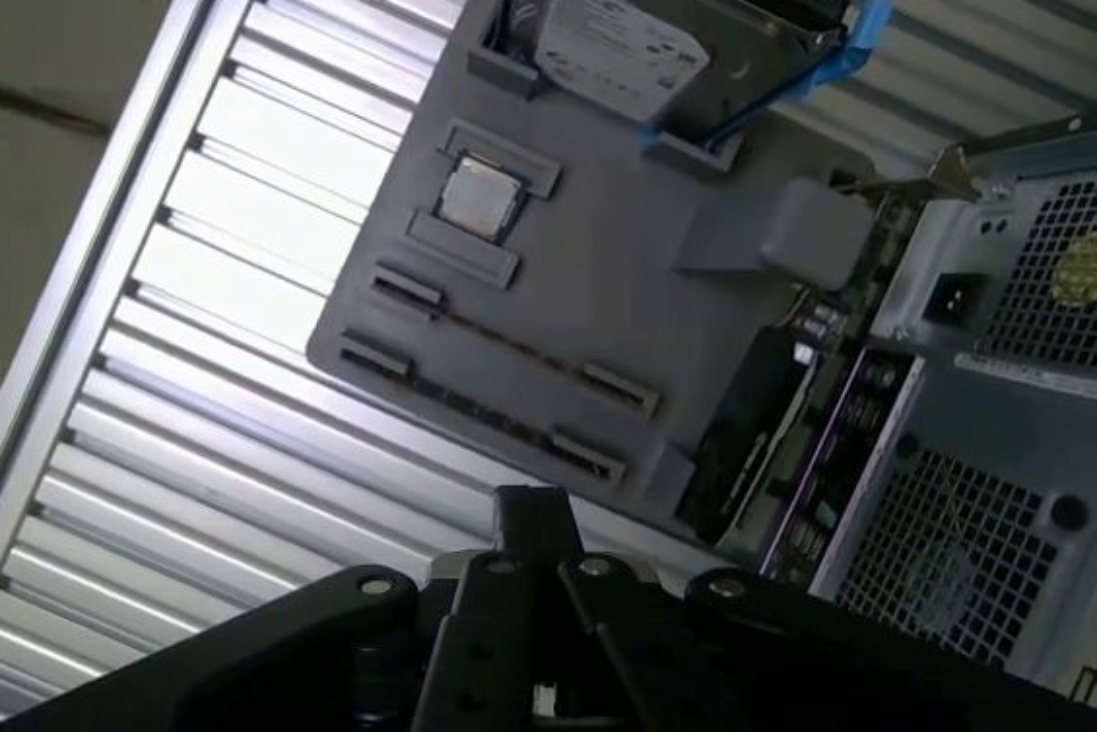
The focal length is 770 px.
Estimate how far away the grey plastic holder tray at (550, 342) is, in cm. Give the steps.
Actual size ≈ 16.8 cm
Edges: (495, 455), (641, 141)
Apparent size = √((641 − 495)² + (455 − 141)²) = 346 px
Depth = focal length × actual size ÷ apparent size = 770 × 16.8 ÷ 346 = 37.4 cm
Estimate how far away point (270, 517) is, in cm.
38.0
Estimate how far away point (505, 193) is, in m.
0.363
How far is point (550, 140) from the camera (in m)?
0.371
